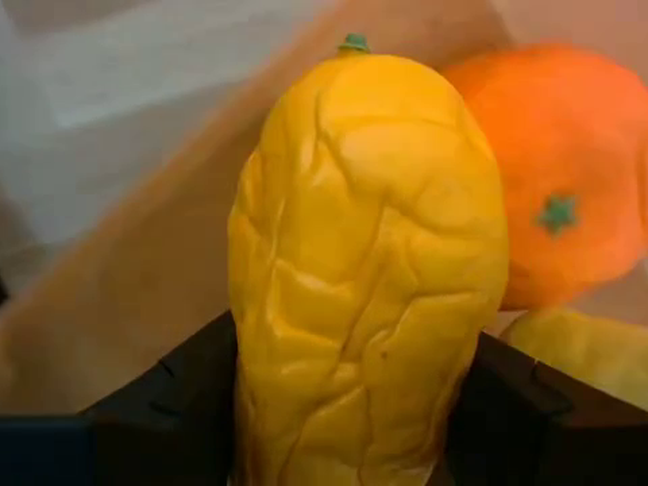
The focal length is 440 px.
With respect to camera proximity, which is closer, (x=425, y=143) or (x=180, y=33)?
(x=425, y=143)

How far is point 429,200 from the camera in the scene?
0.06 metres

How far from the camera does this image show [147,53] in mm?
134

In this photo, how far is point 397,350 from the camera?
2.62 inches

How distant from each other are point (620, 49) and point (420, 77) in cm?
11.8

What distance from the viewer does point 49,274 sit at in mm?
156

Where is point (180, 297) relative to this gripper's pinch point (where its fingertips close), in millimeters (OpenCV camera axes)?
(-58, 1, 54)

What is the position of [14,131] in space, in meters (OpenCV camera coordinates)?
(-0.103, -0.037, 0.138)

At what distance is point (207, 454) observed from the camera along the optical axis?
67 millimetres

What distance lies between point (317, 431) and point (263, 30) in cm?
11.7

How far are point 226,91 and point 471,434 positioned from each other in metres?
0.12

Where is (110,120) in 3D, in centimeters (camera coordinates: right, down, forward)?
(-7.1, -4.0, 13.9)

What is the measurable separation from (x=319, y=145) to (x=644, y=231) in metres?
0.09

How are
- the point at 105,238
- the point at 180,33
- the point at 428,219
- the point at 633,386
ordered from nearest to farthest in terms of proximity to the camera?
the point at 428,219
the point at 633,386
the point at 180,33
the point at 105,238

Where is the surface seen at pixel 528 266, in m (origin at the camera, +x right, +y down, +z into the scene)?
(0.048, 0.006, 0.107)

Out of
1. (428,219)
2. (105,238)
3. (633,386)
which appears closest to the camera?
(428,219)

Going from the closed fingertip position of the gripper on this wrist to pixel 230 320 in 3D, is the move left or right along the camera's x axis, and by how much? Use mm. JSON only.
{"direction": "left", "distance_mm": 24}

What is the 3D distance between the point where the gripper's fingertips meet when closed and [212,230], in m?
0.07

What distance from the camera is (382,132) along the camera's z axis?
6.4 centimetres

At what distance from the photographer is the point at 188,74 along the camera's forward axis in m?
0.14

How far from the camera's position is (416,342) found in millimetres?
67

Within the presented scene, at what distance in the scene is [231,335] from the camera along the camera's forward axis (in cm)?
8.5

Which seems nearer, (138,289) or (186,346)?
(186,346)

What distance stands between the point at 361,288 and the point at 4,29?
0.14 meters

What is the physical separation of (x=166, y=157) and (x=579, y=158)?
0.12 m

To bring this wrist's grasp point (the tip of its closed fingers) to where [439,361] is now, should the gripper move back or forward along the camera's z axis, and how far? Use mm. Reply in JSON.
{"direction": "back", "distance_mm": 40}

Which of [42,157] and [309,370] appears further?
[42,157]
